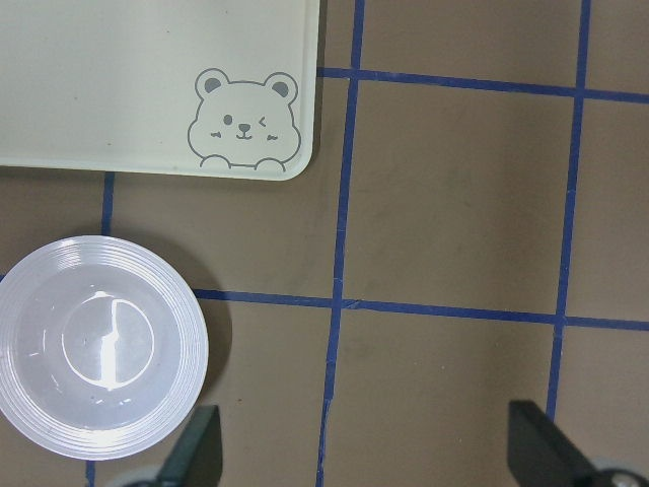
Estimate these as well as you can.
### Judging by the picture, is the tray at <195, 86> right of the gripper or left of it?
left

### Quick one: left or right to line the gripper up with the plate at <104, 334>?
left

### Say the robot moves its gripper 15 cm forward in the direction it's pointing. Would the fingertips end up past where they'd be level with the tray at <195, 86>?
no

